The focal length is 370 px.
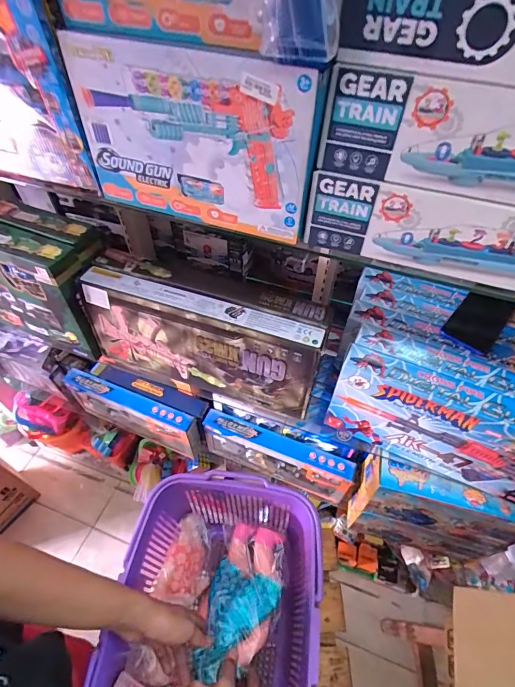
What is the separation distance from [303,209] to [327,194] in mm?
29

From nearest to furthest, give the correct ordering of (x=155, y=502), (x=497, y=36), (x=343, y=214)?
(x=497, y=36) < (x=343, y=214) < (x=155, y=502)

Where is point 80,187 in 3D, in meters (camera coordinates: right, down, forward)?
(-0.221, -0.194, 0.462)

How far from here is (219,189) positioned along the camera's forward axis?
389 millimetres

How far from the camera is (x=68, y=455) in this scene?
4.872 ft

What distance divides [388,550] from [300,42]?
1267 mm

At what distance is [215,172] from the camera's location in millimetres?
374

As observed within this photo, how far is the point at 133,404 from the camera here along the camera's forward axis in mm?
899

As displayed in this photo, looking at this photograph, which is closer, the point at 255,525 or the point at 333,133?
the point at 333,133

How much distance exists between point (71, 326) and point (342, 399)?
20.42 inches

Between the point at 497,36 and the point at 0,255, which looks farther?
the point at 0,255

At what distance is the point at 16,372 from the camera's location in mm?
1090

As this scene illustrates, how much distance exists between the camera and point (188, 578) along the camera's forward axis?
2.137ft

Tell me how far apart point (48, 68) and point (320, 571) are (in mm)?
686

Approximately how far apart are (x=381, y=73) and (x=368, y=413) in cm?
48.2

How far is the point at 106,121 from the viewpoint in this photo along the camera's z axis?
1.244 feet

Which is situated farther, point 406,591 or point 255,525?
point 406,591

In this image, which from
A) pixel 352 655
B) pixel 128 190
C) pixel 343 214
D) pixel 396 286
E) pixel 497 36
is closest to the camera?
pixel 497 36

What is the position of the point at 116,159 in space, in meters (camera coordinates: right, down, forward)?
(-0.154, -0.201, 0.406)

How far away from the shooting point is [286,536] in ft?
2.32

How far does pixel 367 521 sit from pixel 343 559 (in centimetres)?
44.6

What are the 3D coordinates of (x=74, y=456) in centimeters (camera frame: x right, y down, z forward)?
(-72.0, 44.4, 146.4)

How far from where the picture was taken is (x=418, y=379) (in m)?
0.55
